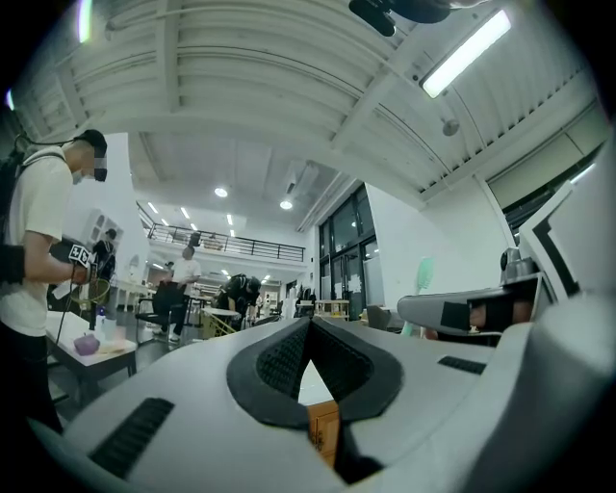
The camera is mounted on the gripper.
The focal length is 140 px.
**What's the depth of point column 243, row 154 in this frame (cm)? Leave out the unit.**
436.2

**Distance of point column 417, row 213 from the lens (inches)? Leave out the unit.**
91.4

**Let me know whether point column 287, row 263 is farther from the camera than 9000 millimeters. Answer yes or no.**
No

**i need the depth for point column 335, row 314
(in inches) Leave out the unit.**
105.7

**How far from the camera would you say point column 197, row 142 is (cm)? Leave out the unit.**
361.2

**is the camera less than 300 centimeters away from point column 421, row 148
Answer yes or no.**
Yes

